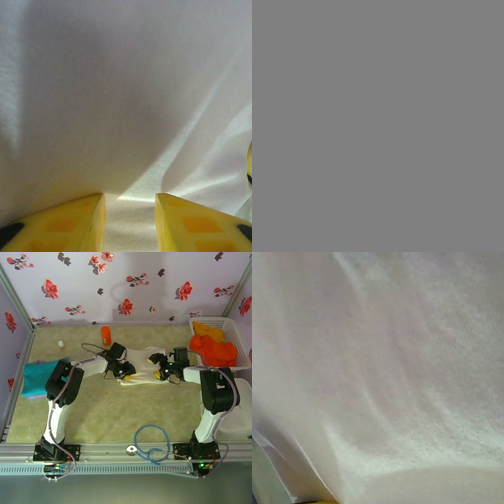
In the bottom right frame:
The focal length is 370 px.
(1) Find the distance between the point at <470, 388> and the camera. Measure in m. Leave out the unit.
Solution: 0.091
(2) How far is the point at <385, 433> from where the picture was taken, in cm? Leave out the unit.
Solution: 12.5
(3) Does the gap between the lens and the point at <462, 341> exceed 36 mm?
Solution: Yes.
